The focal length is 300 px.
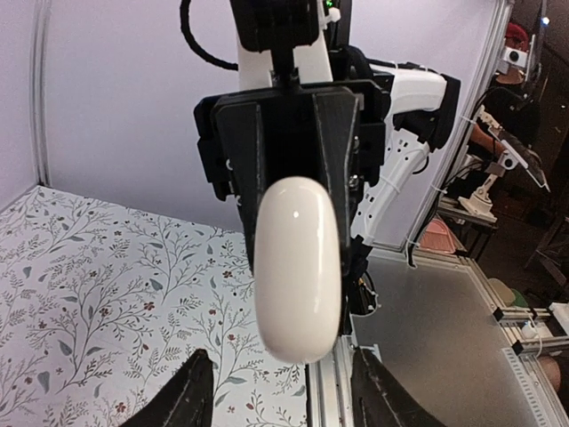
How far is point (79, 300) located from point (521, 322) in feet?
3.232

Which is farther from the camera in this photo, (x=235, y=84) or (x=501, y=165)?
(x=501, y=165)

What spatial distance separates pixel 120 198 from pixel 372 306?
2.130ft

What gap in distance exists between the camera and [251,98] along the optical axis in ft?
0.448

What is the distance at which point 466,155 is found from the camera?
61.5cm

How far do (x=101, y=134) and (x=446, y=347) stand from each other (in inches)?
34.98

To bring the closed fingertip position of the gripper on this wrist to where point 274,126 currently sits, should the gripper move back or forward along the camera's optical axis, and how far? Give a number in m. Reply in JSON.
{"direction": "forward", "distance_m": 0.048}

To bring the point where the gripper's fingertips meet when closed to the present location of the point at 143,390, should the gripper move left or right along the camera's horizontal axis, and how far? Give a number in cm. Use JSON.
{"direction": "left", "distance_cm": 17.9}

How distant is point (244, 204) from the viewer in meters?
0.105

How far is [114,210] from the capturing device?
628mm

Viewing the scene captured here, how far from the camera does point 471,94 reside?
55.9 cm

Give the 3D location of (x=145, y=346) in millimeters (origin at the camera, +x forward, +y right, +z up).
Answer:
(374, -195, -196)

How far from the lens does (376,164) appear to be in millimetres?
162

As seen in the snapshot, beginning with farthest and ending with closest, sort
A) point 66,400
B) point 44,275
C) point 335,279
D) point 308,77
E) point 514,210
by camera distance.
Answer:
point 514,210 → point 44,275 → point 66,400 → point 308,77 → point 335,279

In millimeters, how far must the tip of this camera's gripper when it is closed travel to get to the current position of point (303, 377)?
361

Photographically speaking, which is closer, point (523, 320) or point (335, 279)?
point (335, 279)

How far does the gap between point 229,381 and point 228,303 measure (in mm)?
147

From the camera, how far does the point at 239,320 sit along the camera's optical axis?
0.466 m

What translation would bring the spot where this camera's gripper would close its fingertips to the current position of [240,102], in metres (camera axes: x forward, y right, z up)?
(0.040, -0.019, 0.101)

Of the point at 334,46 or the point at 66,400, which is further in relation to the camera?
the point at 66,400

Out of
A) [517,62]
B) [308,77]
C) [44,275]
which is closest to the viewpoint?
[308,77]

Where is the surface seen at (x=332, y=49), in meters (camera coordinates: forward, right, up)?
(0.208, 0.039, 0.122)

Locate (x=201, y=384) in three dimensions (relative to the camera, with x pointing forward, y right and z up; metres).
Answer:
(0.078, -0.024, -0.052)

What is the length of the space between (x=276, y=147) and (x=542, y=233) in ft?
17.710

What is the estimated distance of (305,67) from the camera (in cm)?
14.8

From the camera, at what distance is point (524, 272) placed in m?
2.471
